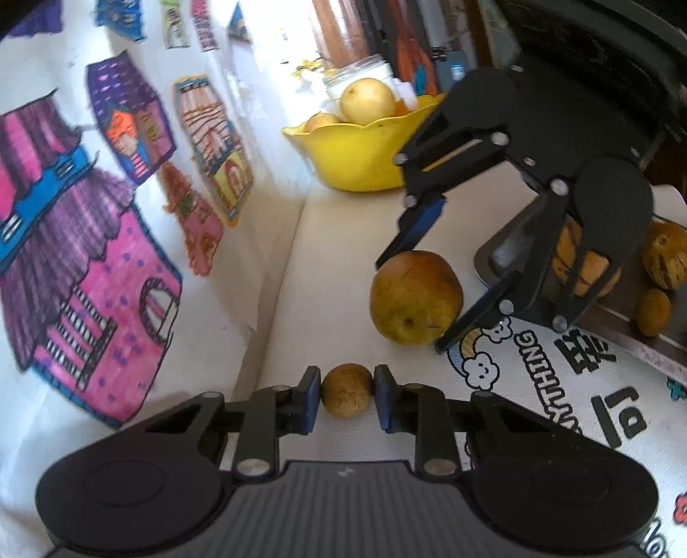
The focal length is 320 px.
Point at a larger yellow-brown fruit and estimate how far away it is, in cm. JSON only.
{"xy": [415, 297], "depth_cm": 14.9}
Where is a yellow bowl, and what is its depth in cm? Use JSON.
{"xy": [365, 150], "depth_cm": 30.8}
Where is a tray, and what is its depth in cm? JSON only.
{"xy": [618, 318], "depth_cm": 14.5}
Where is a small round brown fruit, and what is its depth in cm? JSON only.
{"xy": [347, 390], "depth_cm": 14.4}
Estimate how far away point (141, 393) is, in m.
0.09
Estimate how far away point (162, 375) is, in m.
0.10
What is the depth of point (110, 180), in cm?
9.0
